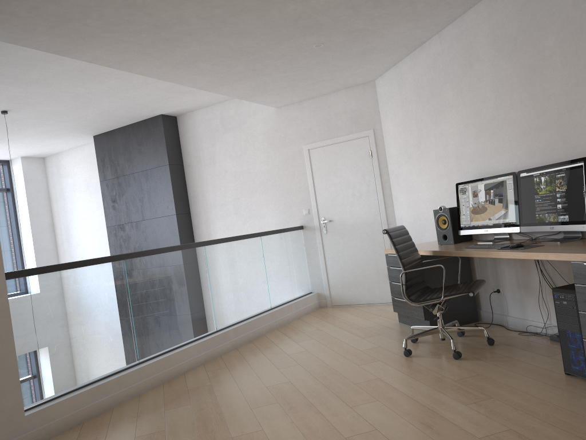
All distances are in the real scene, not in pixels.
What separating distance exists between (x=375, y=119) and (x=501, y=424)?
424 centimetres

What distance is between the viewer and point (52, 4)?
3.15 metres

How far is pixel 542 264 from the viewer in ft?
12.6

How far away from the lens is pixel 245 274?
5.51 m

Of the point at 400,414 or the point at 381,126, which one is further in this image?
the point at 381,126

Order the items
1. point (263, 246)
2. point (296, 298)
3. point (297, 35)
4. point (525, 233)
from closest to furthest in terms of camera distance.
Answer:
point (525, 233)
point (297, 35)
point (263, 246)
point (296, 298)

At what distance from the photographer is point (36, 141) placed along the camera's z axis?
26.1 feet

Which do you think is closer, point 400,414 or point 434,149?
point 400,414

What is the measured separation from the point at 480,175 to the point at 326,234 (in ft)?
8.25

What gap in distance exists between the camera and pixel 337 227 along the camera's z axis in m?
6.47

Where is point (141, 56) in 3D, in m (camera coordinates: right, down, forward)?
(-1.26, -1.36, 4.22)

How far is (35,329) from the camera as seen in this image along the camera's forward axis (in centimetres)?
339

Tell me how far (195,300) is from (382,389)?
2139 mm

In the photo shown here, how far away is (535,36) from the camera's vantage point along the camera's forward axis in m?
3.62

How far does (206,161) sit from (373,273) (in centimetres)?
296

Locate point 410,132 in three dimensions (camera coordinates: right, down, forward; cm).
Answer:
(126, -95, 548)

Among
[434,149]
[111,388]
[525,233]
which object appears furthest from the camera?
[434,149]

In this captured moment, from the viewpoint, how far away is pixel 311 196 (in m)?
6.62

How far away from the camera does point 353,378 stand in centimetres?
357

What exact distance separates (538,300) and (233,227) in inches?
172

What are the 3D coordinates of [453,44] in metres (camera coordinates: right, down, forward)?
(1.44, -1.57, 4.54)

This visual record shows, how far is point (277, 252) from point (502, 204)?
2853mm

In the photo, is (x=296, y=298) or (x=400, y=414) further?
(x=296, y=298)
